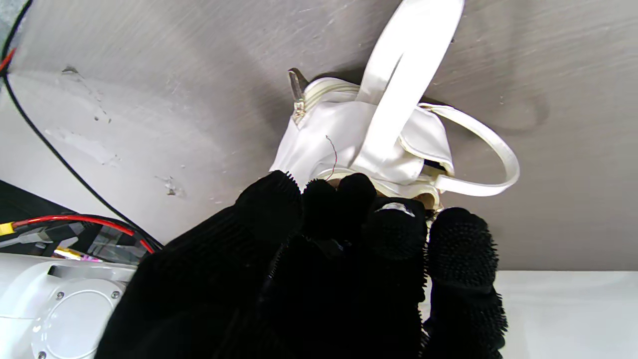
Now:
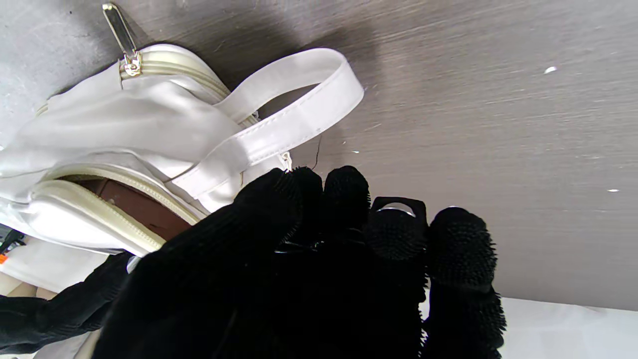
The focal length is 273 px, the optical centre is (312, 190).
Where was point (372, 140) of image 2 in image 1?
[532, 141]
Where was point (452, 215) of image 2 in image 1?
on the gripper
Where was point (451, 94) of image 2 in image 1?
[614, 102]
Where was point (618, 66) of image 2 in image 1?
out of view
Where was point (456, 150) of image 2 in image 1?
[610, 140]
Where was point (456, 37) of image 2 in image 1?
[626, 66]
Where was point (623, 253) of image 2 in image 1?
out of view
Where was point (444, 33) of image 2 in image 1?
[617, 65]
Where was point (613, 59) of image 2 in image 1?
out of view
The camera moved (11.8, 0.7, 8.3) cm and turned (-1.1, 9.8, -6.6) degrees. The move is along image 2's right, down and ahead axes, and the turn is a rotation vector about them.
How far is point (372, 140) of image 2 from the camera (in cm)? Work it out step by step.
Match in image 1: (532, 141)
Lens distortion: small
With the camera's turn undone = (532, 141) rotated by (1.1, -9.8, 6.6) degrees = (468, 162)
Disparity in x = 468 - 372 = 96 px
Pixels from centre = 468 - 312 = 156 px
Depth = (focal length * move right - pixels from centre * move ahead) / disparity = (273 * 11.8 - 156 * 8.3) / 96 = (3221.4 - 1294.8) / 96 = 1926.6 / 96 = 20.1 cm
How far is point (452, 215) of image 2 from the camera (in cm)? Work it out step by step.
Match in image 1: it moves with the camera, so can't triangulate
Estimated depth ≈ 8.9 cm
